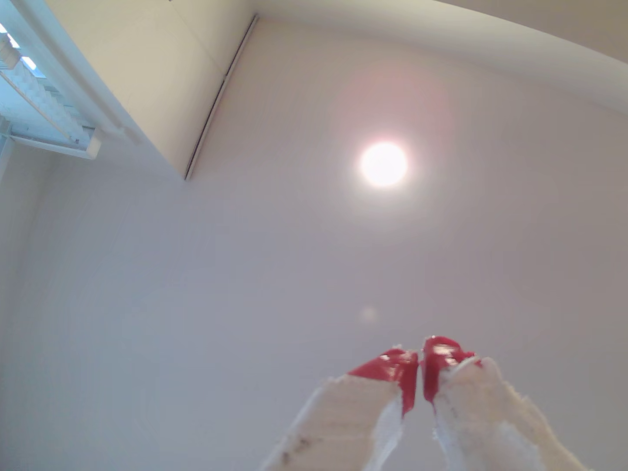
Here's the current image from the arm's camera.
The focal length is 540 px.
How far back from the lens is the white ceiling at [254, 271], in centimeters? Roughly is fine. 103
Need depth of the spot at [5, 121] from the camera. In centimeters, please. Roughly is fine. 99
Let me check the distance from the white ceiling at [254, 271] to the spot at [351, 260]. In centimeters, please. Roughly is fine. 19
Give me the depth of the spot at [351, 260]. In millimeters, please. 998
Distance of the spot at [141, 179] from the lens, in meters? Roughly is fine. 1.12
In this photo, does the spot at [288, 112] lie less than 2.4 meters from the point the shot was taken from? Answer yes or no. yes
